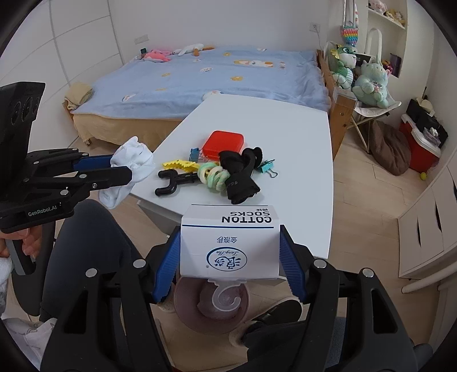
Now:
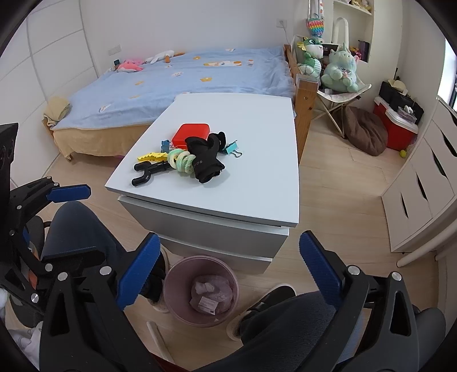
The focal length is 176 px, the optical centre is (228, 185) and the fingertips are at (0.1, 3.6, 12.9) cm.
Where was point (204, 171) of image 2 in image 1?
[239, 194]
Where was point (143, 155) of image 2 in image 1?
[169, 162]
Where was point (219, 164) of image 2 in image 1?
[255, 187]
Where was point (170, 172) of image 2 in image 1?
[199, 185]
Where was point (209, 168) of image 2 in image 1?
[245, 191]
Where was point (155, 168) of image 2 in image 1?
[183, 180]
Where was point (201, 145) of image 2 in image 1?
[236, 161]
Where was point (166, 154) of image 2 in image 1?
[195, 164]
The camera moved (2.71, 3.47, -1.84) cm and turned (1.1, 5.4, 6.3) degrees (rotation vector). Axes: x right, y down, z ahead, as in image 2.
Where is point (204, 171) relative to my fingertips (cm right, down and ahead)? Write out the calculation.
Match in image 1: (239, 194)
Lens distortion: small
Corrected for the turn = (239, 194) rotated by (-1.1, -5.4, -6.3) degrees = (224, 197)
Disparity in y = 197 - 171 = 26 px
Pixels from centre = 197 - 185 = 12 px
Depth = (focal length × move down - pixels from centre × move ahead) / disparity = (176 × 3.47 - 12 × (-1.84)) / 26 = (610.72 - (-22.08)) / 26 = 632.8 / 26 = 24.3 cm
Right of the camera = (x - centre x) × depth / focal length = (204 - 228) × 24.3 / 176 = -3.3 cm
Down from the camera = (y - centre y) × depth / focal length = (171 - 185) × 24.3 / 176 = -1.9 cm
Offset = (right, down, depth) - fingertips = (-3.3, -1.9, 24.3) - (0.1, 3.6, 12.9) = (-3.4, -5.5, 11.4) cm
Between the fingers? no
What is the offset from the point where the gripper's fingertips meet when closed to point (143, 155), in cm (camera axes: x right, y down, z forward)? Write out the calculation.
Match in image 1: (169, 162)
Lens distortion: too large to triangulate
Depth by eye ≈ 30.8 cm
Right of the camera ≈ -16.4 cm
Down from the camera ≈ -5.7 cm
Offset = (right, down, depth) - fingertips = (-16.4, -5.7, 30.8) - (0.1, 3.6, 12.9) = (-16.5, -9.3, 17.9) cm
Between the fingers? no
